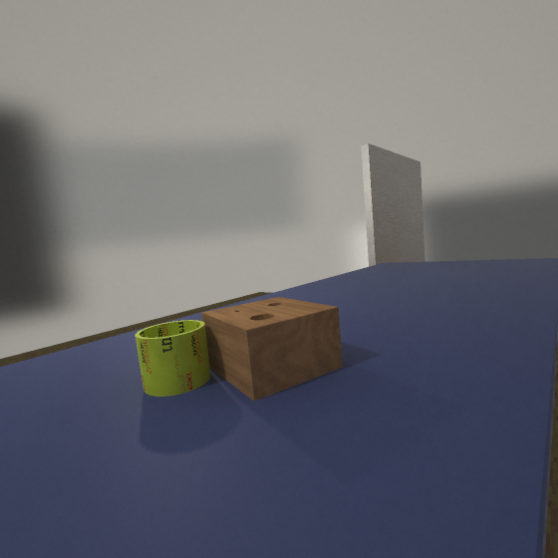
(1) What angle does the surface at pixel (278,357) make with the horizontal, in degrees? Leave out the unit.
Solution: 90
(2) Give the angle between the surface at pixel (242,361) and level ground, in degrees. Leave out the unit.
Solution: 90
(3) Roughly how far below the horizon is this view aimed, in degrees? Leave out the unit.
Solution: 7
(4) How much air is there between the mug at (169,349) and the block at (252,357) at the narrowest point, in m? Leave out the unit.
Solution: 0.006
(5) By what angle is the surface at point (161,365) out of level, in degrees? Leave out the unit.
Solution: 90
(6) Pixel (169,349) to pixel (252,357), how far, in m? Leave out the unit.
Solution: 0.091
